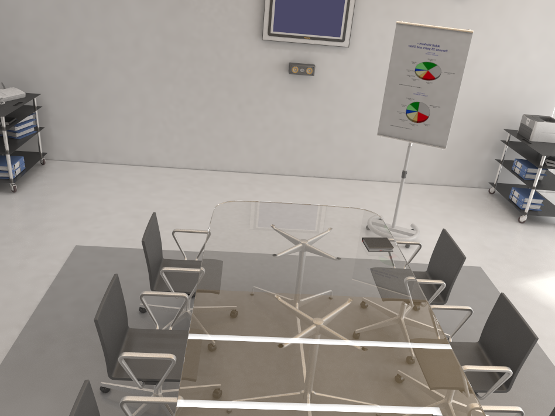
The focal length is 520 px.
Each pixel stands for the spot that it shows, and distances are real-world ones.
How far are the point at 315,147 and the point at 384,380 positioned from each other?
4.47 m

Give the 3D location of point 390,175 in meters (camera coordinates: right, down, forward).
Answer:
(1.49, -0.42, 6.82)

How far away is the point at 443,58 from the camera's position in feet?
15.1

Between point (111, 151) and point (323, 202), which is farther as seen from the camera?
point (111, 151)

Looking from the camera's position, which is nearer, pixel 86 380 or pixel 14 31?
pixel 86 380

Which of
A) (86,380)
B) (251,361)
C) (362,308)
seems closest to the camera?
(86,380)

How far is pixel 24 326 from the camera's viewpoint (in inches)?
144

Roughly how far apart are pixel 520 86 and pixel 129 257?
16.5ft

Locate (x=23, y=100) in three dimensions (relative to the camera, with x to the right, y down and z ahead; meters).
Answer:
(-2.80, -1.18, 5.75)

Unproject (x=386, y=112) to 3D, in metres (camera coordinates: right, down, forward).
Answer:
(1.04, -0.92, 4.97)

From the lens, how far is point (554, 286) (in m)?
4.76

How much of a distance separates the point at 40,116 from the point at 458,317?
17.1 ft

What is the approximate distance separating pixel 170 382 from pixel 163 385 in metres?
0.05

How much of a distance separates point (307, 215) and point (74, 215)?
2.59m

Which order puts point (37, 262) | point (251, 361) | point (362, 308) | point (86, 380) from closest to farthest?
point (86, 380), point (251, 361), point (362, 308), point (37, 262)

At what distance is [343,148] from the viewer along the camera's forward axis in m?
6.63

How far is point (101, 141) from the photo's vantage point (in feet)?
21.2

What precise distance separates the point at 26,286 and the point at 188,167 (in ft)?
9.62

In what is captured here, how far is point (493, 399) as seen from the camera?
3.38 meters

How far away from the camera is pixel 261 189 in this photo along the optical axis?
627 cm

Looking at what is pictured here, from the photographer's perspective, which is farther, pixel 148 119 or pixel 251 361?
pixel 148 119

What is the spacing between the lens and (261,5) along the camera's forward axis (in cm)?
588

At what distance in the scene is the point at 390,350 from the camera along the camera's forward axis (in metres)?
2.64
